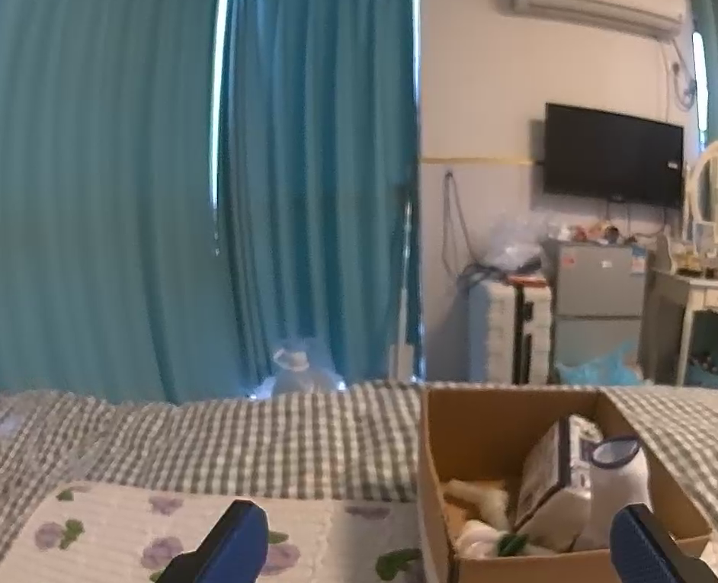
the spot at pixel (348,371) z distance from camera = 2.3 m
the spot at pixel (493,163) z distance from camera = 2.0 m
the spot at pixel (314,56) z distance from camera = 2.1 m
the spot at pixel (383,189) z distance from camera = 2.2 m
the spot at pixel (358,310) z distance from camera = 2.3 m
